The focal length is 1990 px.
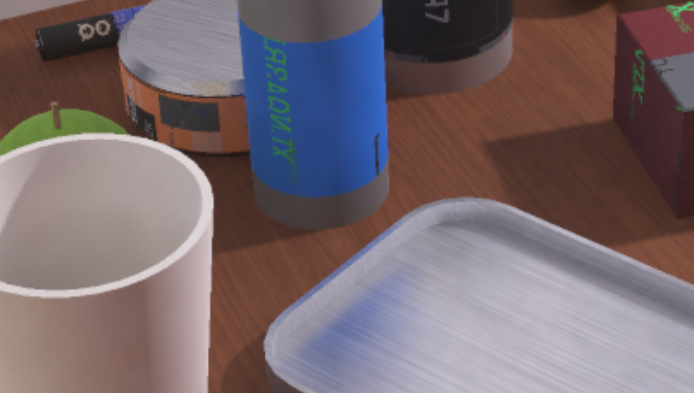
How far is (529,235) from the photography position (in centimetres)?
71.7

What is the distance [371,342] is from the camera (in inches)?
26.60

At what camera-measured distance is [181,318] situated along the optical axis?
1.844 ft

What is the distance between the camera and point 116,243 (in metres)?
0.613

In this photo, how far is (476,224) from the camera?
0.725 meters

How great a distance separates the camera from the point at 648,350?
66.6 cm
